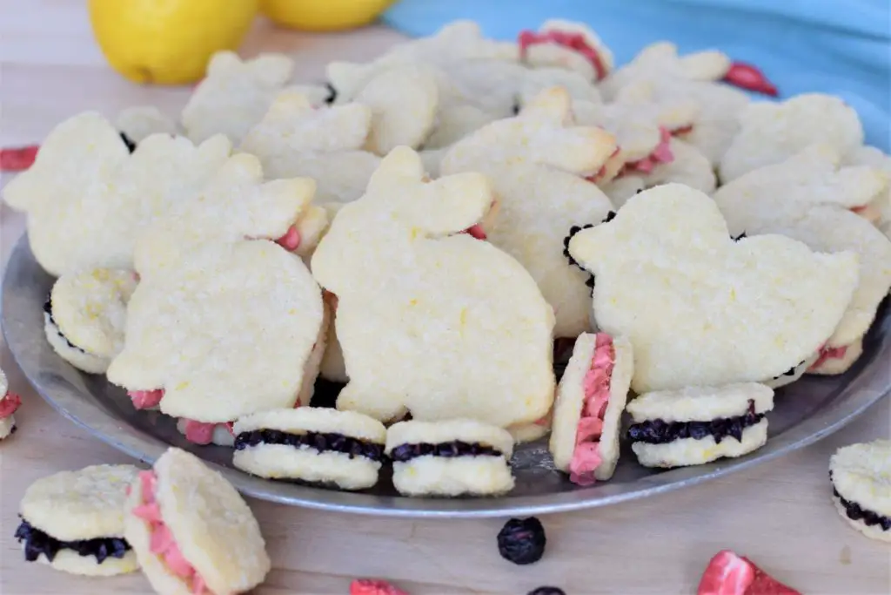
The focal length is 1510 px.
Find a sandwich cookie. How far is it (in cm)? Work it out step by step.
Pixel: (699, 423)
Opposite edges: (629, 436), (772, 408)
Size in the image = sqrt((772 - 629)**2 + (436 - 408)**2) = 146 px
Actual size ~ 3.6 cm
Distance from the camera = focal length * actual size / size in the image = 1510 * 3.6 / 146 = 37.2 cm
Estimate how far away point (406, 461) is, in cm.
36.9
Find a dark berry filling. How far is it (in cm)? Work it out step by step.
Pixel: (311, 442)
Opposite edges: (237, 436), (383, 449)
Size in the image = sqrt((383 - 237)**2 + (449 - 436)**2) = 147 px
Actual size ~ 3.6 cm
Distance from the camera = focal length * actual size / size in the image = 1510 * 3.6 / 147 = 37.0 cm
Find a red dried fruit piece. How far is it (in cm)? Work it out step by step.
Pixel: (749, 79)
Opposite edges: (728, 70), (779, 91)
Size in the image = sqrt((779 - 728)**2 + (91 - 70)**2) = 55 px
Actual size ~ 2.1 cm
Distance from the camera = focal length * actual size / size in the image = 1510 * 2.1 / 55 = 57.7 cm
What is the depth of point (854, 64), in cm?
57.9
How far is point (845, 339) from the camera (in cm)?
41.0
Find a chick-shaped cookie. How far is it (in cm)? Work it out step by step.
Pixel: (707, 291)
Opposite edges: (571, 253), (836, 323)
Size in the image = sqrt((836 - 571)**2 + (323 - 253)**2) = 274 px
Actual size ~ 7.2 cm
Distance from the camera = focal length * actual size / size in the image = 1510 * 7.2 / 274 = 39.7 cm
